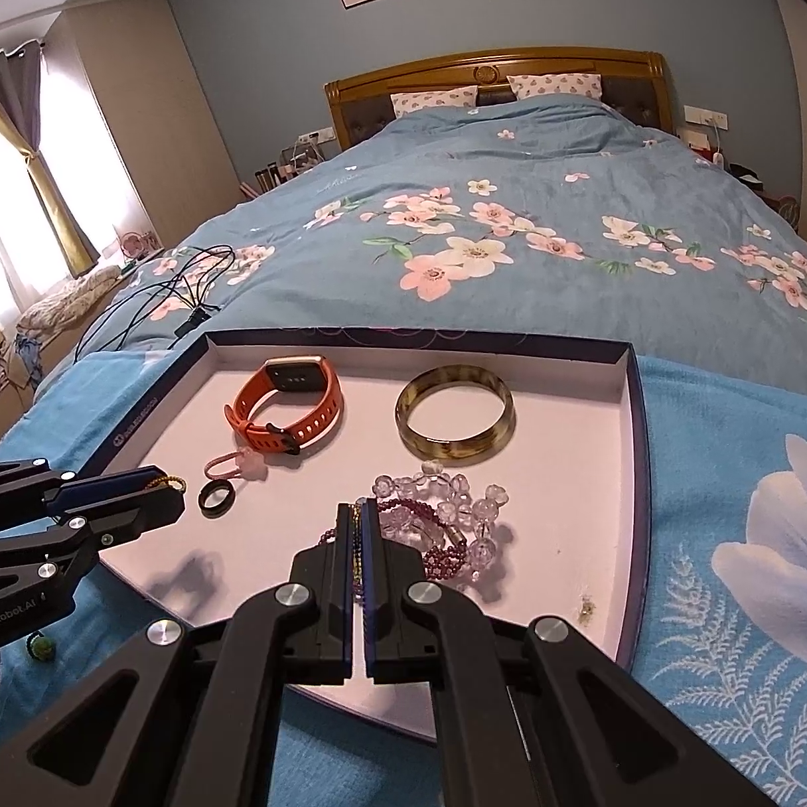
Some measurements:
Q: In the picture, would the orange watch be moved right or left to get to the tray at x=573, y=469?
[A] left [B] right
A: [B]
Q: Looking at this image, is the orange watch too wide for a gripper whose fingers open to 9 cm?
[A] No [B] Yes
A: [A]
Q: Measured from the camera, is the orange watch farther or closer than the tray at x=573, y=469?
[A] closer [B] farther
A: [B]
